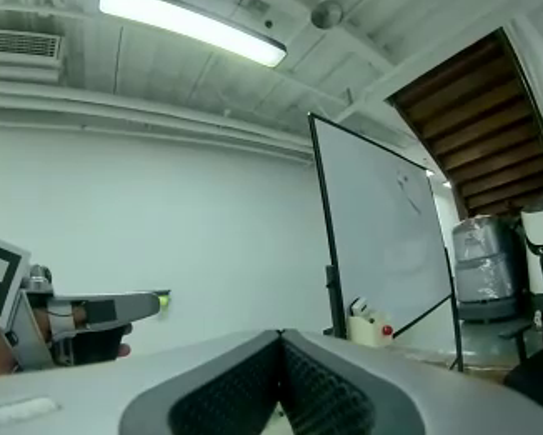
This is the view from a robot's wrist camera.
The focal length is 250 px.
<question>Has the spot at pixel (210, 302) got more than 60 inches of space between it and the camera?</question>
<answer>yes</answer>
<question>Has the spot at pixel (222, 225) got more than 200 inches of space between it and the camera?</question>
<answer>no</answer>
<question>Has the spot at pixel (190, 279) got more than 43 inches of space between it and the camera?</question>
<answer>yes</answer>
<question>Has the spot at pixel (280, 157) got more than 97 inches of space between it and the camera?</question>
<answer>yes</answer>
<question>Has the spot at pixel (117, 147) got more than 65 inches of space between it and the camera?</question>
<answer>yes</answer>
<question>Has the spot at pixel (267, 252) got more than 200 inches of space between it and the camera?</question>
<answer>no</answer>
